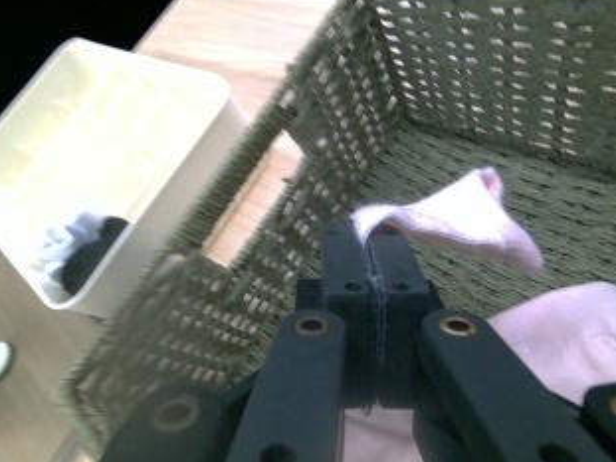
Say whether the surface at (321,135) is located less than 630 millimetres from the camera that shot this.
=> yes
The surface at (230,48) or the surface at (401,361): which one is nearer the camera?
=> the surface at (401,361)
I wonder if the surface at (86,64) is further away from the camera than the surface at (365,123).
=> yes
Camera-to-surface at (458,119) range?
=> ~284 millimetres
